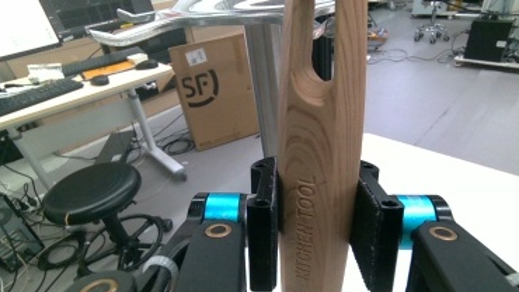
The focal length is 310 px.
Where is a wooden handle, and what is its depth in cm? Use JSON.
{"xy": [321, 105], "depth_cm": 8.3}
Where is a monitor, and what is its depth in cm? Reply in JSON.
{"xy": [20, 34], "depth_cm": 121.8}
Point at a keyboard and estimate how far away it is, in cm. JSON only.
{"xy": [2, 107], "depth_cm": 114.3}
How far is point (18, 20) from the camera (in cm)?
120.2
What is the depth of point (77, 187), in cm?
104.5
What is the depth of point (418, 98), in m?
2.393
